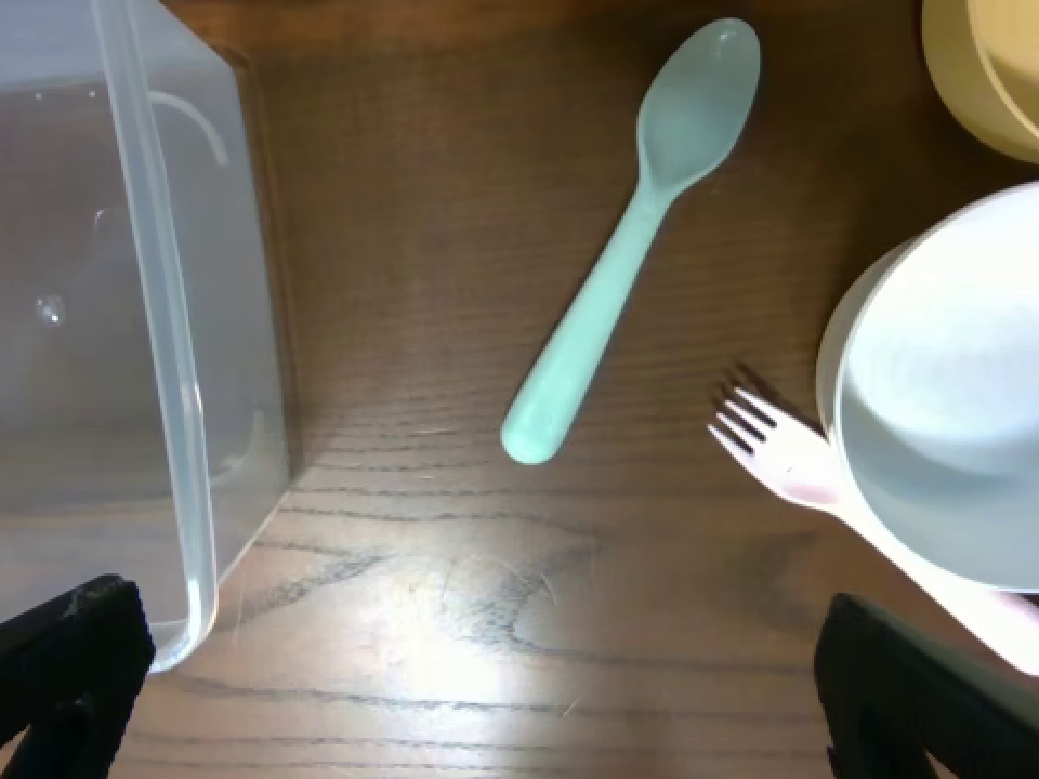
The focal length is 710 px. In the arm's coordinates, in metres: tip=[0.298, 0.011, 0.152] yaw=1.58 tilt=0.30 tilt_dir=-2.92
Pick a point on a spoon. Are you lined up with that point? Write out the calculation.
Spoon: pixel (698, 100)
Going straight down, the gripper lands at: (503, 420)
Error right in the image: about 0.062 m
Error up in the image: about 0.108 m
Image right, in the arm's axes = (cos(yaw), sin(yaw)) = (cos(1.58), sin(1.58)) = (-0.009, 1.000)
Image up, in the arm's axes = (-sin(yaw), cos(yaw)) = (-1.000, -0.009)
Move = error right * image right + error up * image up = 0.062 * (-0.009, 1.000) + 0.108 * (-1.000, -0.009) = (-0.109, 0.061) m
Goal = tip + move = (0.298, 0.011) + (-0.109, 0.061) = (0.189, 0.072) m
Length of the move = sqrt((-0.109)^2 + 0.061^2) = 0.125 m
Lined up (within 0.02 m)? 0.125 >= 0.02, so no
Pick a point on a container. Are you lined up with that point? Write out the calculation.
Container: pixel (37, 442)
Going straight down, the gripper lands at: (503, 420)
Error right in the image: about -0.183 m
Error up in the image: about -0.013 m
Image right, in the arm's axes = (cos(yaw), sin(yaw)) = (cos(1.58), sin(1.58)) = (-0.009, 1.000)
Image up, in the arm's axes = (-sin(yaw), cos(yaw)) = (-1.000, -0.009)
Move = error right * image right + error up * image up = -0.183 * (-0.009, 1.000) + (-0.013) * (-1.000, -0.009) = (0.015, -0.183) m
Goal = tip + move = (0.298, 0.011) + (0.015, -0.183) = (0.313, -0.172) m
Length of the move = sqrt(0.015^2 + (-0.183)^2) = 0.184 m
Lined up (within 0.02 m)? 0.184 >= 0.02, so no
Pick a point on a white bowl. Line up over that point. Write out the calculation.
White bowl: pixel (994, 371)
Going straight down, the gripper lands at: (503, 420)
Error right in the image: about 0.170 m
Error up in the image: about 0.020 m
Image right, in the arm's axes = (cos(yaw), sin(yaw)) = (cos(1.58), sin(1.58)) = (-0.009, 1.000)
Image up, in the arm's axes = (-sin(yaw), cos(yaw)) = (-1.000, -0.009)
Move = error right * image right + error up * image up = 0.170 * (-0.009, 1.000) + 0.020 * (-1.000, -0.009) = (-0.022, 0.170) m
Goal = tip + move = (0.298, 0.011) + (-0.022, 0.170) = (0.276, 0.181) m
Length of the move = sqrt((-0.022)^2 + 0.170^2) = 0.171 m
Lined up already (within 0.02 m)? 0.171 >= 0.02, so no
